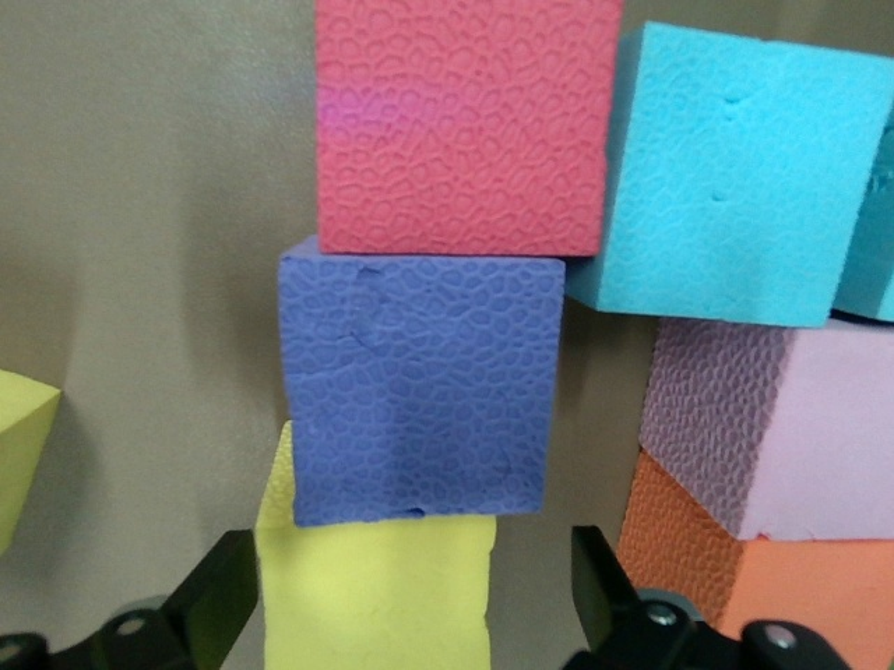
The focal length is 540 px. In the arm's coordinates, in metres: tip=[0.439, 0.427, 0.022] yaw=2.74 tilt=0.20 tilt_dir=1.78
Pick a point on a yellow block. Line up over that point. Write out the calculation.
Yellow block: pixel (389, 593)
Spot straight below the gripper: (414, 534)
Offset right in the image ~ -0.008 m
Offset up in the image ~ 0.009 m, after correcting for the viewing angle (in raw pixels, the point is below the landing spot)
Image right, in the arm's axes = (cos(yaw), sin(yaw)) = (cos(2.74), sin(2.74)) = (-0.920, 0.391)
Image up, in the arm's axes = (-sin(yaw), cos(yaw)) = (-0.391, -0.920)
Move = offset right * image right + offset up * image up = -0.008 * (-0.920, 0.391) + 0.009 * (-0.391, -0.920) = (0.004, -0.011) m
Goal = tip + move = (0.439, 0.427) + (0.004, -0.011) = (0.443, 0.416) m
Distance to move = sqrt(0.004**2 + (-0.011)**2) = 0.012 m
Already lined up (within 0.02 m)? 0.012 < 0.02, so yes
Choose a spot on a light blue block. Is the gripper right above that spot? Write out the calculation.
Light blue block: pixel (743, 143)
Spot straight below the gripper: (414, 534)
Offset right in the image ~ 0.068 m
Offset up in the image ~ 0.110 m
Image right, in the arm's axes = (cos(yaw), sin(yaw)) = (cos(2.74), sin(2.74)) = (-0.920, 0.391)
Image up, in the arm's axes = (-sin(yaw), cos(yaw)) = (-0.391, -0.920)
Move = offset right * image right + offset up * image up = 0.068 * (-0.920, 0.391) + 0.110 * (-0.391, -0.920) = (-0.106, -0.075) m
Goal = tip + move = (0.439, 0.427) + (-0.106, -0.075) = (0.333, 0.352) m
Distance to move = sqrt((-0.106)**2 + (-0.075)**2) = 0.130 m
Lined up (within 0.02 m)? 0.130 >= 0.02, so no
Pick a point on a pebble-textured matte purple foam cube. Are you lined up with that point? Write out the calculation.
Pebble-textured matte purple foam cube: pixel (421, 356)
Spot straight below the gripper: (414, 534)
Offset right in the image ~ 0.000 m
Offset up in the image ~ 0.069 m
Image right, in the arm's axes = (cos(yaw), sin(yaw)) = (cos(2.74), sin(2.74)) = (-0.920, 0.391)
Image up, in the arm's axes = (-sin(yaw), cos(yaw)) = (-0.391, -0.920)
Move = offset right * image right + offset up * image up = 0.000 * (-0.920, 0.391) + 0.069 * (-0.391, -0.920) = (-0.027, -0.063) m
Goal = tip + move = (0.439, 0.427) + (-0.027, -0.063) = (0.412, 0.364) m
Distance to move = sqrt((-0.027)**2 + (-0.063)**2) = 0.069 m
Lined up (within 0.02 m)? 0.069 >= 0.02, so no
